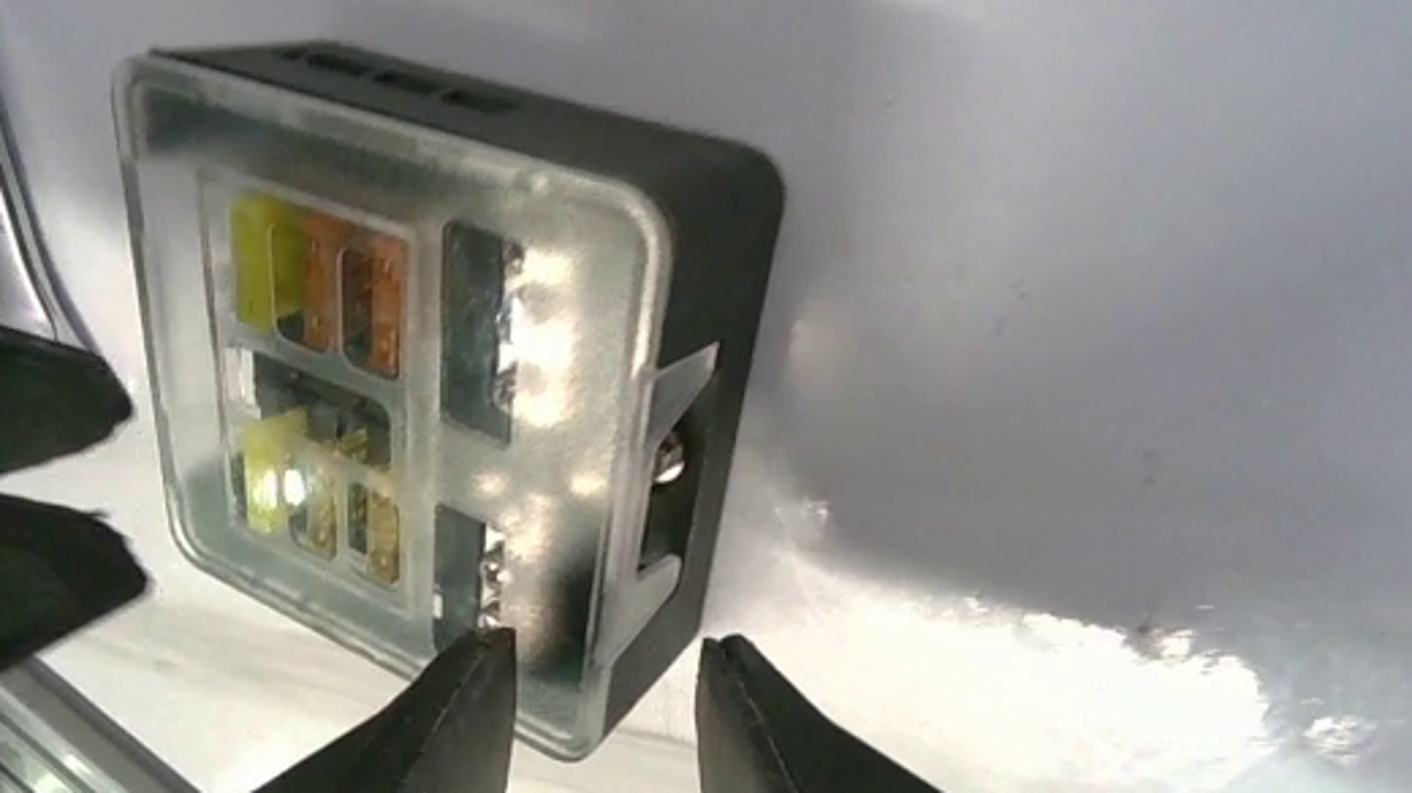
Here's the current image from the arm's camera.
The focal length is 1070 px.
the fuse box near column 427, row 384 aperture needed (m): 0.10
